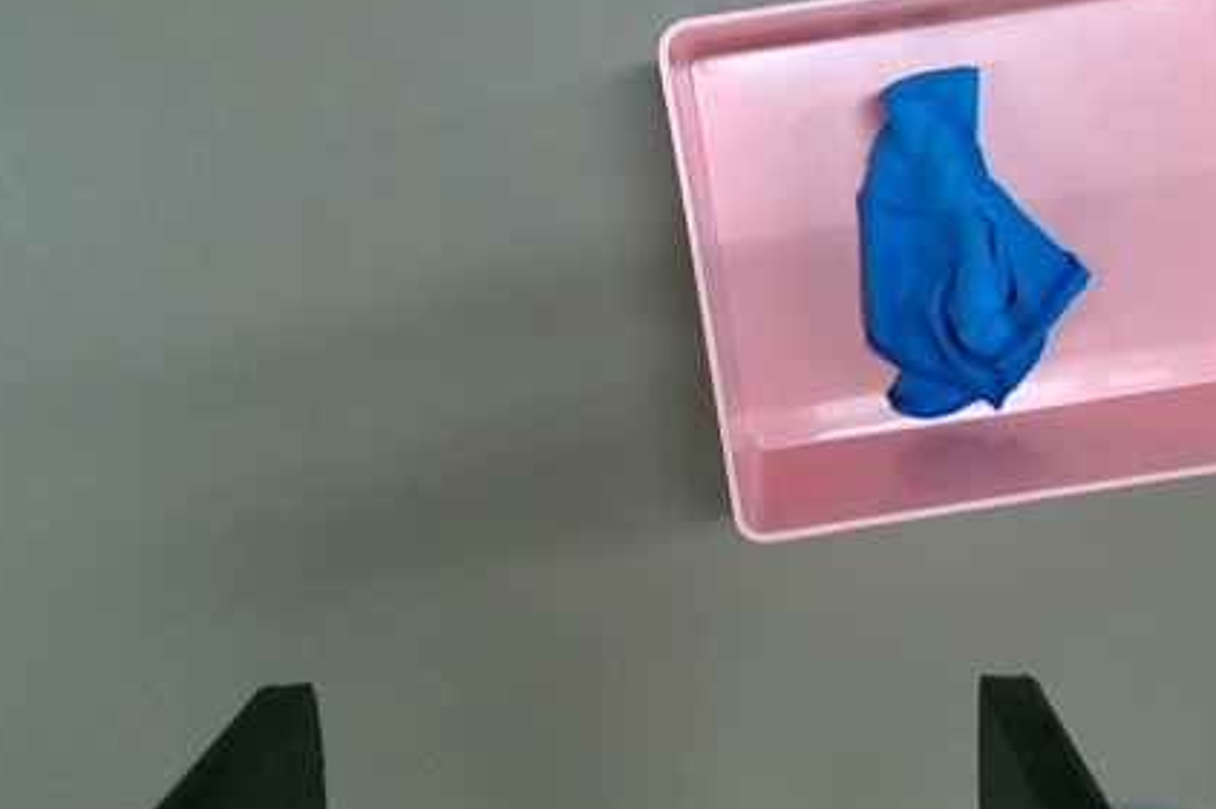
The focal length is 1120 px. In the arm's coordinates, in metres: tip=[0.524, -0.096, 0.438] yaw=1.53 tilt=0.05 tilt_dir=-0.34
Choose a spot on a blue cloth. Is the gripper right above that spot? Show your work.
Blue cloth: pixel (969, 283)
Where the gripper would land: (705, 296)
Offset right in the picture ≈ 0.130 m
Offset up in the picture ≈ -0.001 m
Picture right, in the arm's axes = (cos(yaw), sin(yaw)) = (cos(1.53), sin(1.53)) = (0.041, 0.999)
Picture up, in the arm's axes = (-sin(yaw), cos(yaw)) = (-0.999, 0.041)
Move = offset right × picture right + offset up × picture up = 0.130 × (0.041, 0.999) + (-0.001) × (-0.999, 0.041) = (0.006, 0.130) m
New position = tip + move = (0.524, -0.096) + (0.006, 0.130) = (0.530, 0.034) m
Distance to move = √(0.006² + 0.130²) = 0.130 m
Lined up (within 0.02 m)? 0.130 ≥ 0.02, so no
